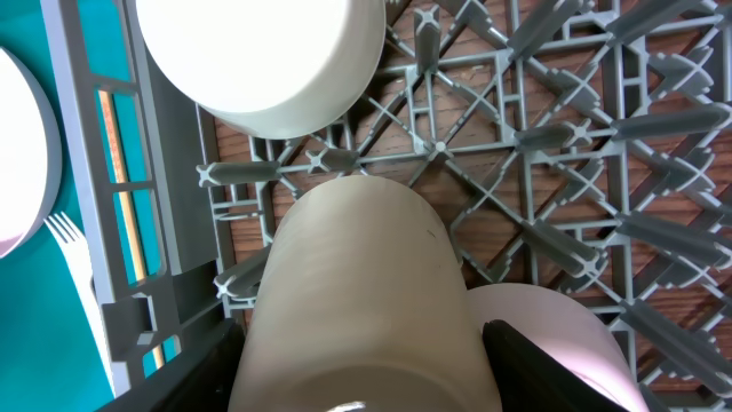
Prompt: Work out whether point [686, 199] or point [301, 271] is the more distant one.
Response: point [686, 199]

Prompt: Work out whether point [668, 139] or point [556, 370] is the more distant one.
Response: point [668, 139]

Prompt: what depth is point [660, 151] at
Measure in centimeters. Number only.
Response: 20.6

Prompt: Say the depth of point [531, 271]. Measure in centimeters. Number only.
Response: 22.2

